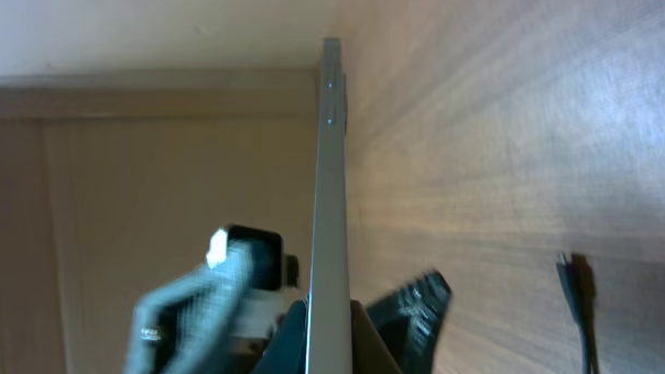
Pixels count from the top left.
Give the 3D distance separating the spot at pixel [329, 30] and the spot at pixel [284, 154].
11.6 inches

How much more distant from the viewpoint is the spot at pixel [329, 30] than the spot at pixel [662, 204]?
21.1 inches

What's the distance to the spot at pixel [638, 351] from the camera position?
7.0 inches

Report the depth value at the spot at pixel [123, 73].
31.1 inches

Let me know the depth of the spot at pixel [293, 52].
30.6 inches

